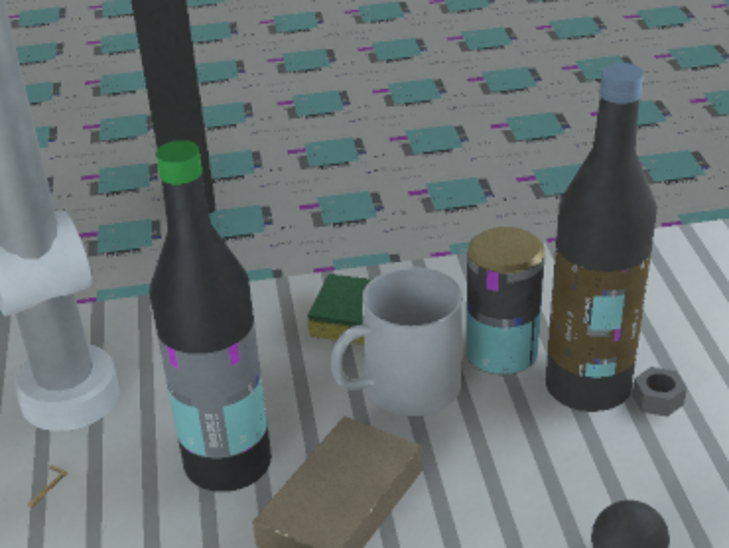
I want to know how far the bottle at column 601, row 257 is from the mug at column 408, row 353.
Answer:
About 17.7 centimetres.
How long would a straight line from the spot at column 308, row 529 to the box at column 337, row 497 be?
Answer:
About 3.9 centimetres.
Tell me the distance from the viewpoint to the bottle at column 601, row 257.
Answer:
About 94.1 centimetres.
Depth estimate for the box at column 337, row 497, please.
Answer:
About 92.3 centimetres.
